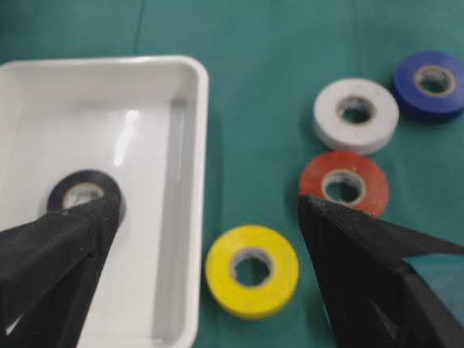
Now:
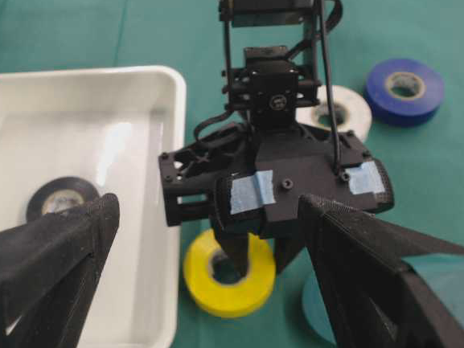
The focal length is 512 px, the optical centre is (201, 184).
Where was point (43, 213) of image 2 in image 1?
[63, 207]
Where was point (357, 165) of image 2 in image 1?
moved
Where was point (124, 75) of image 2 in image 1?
[145, 66]
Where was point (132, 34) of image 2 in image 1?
[152, 19]
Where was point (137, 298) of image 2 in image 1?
[158, 296]
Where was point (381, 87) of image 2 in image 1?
[409, 81]
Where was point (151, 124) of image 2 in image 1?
[172, 116]
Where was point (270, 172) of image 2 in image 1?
moved
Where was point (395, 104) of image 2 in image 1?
[423, 100]
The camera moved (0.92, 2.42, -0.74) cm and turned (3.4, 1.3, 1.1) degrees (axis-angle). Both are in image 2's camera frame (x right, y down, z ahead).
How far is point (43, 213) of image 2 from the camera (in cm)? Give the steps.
In image 1: (63, 207)
Lens distortion: small
Without the rotation = (63, 207) rotated by (-3.4, -1.3, -1.1) degrees = (51, 241)
Shift in y = 241 - 213 = 28 px
Pixels from centre = 241 - 184 = 57 px
Depth = (focal length · move down - pixels from centre · move ahead) / shift = (512 · 2.42 - 57 · (-0.74)) / 28 = (1239.04 - (-42.18)) / 28 = 1281.22 / 28 = 45.8 cm
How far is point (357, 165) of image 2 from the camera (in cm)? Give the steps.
In image 1: it moved, so can't triangulate
Depth by eye ≈ 28.8 cm
